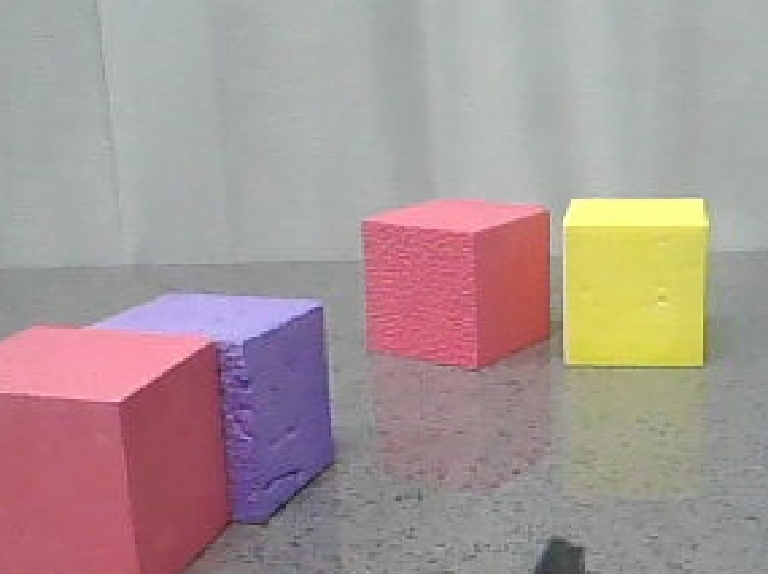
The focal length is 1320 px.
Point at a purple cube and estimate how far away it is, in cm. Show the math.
Location: (273, 367)
Endpoints: (195, 295), (319, 471)
Size in the image = √((319 − 195)² + (471 − 295)²) = 215 px
True size ≈ 7.3 cm
Depth = focal length × true size / size in the image = 1320 × 7.3 / 215 = 44.8 cm
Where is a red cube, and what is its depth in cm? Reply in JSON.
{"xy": [76, 440], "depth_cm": 35.0}
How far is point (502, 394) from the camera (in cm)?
53.9
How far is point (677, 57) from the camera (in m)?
0.754
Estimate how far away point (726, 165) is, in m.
0.775
